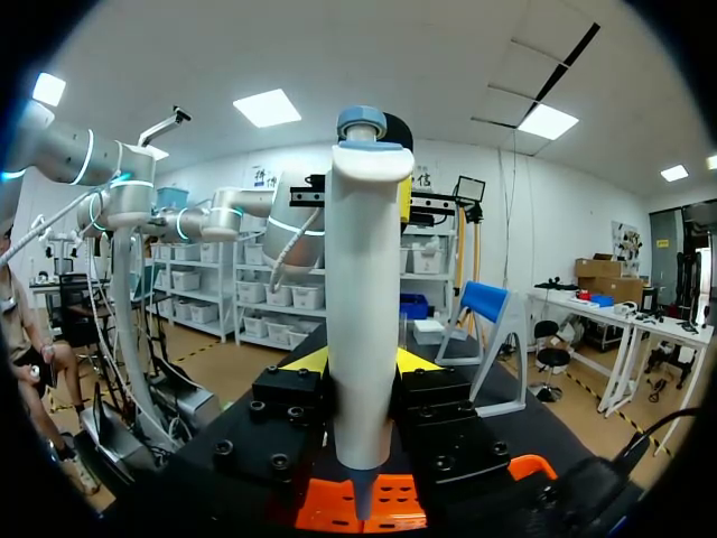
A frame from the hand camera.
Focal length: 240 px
Prompt: Which is nearer to the camera, would you say: pixel <471, 81> or pixel <282, 99>? Answer in a sentence.
Response: The nearer one is pixel <471, 81>.

Prompt: Give me the depth of pixel <511, 325>. Tell me briefly.
Response: Looks like 0.36 metres.

Prompt: What is the depth value of pixel <236, 123>? Tell me briefly.
Response: Somewhere near 2.20 metres.

Prompt: From the camera's point of view, is pixel <410, 266> more than 5.2 metres away? Return a boolean.
Response: false

Prompt: Quick one: pixel <316, 200> nearer the lens than pixel <555, 177>? Return a boolean.
Response: true

